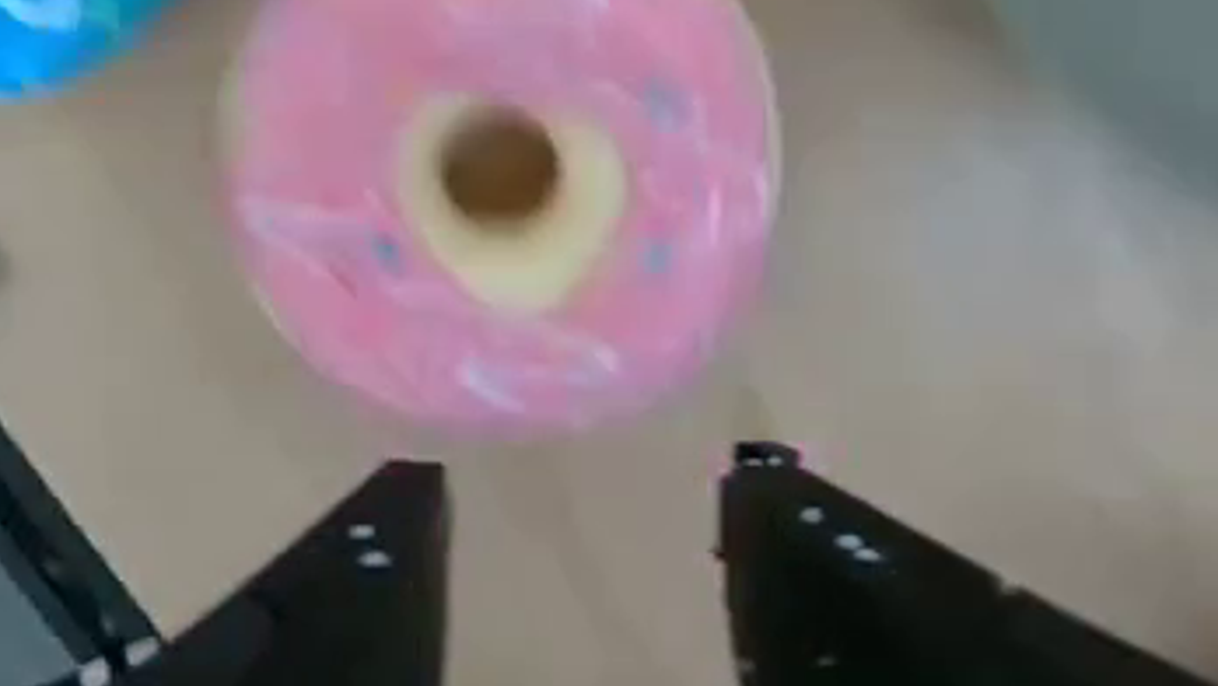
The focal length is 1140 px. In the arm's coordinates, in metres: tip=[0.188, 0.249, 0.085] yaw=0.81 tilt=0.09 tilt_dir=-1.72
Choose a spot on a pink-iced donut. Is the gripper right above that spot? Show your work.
Pink-iced donut: at (505, 134)
Spot straight below the gripper: (578, 234)
Error right in the image ≈ -0.012 m
Error up in the image ≈ 0.014 m
Image right, in the arm's axes = (cos(yaw), sin(yaw)) = (cos(0.81), sin(0.81)) = (0.689, 0.724)
Image up, in the arm's axes = (-sin(yaw), cos(yaw)) = (-0.724, 0.689)
Move = error right · image right + error up · image up = -0.012 · (0.689, 0.724) + 0.014 · (-0.724, 0.689) = (-0.018, 0.001) m
Target = tip + move = (0.188, 0.249) + (-0.018, 0.001) = (0.170, 0.250) m
Distance to move = √((-0.018)² + 0.001²) = 0.018 m
Lined up (within 0.02 m)? 0.018 < 0.02, so yes
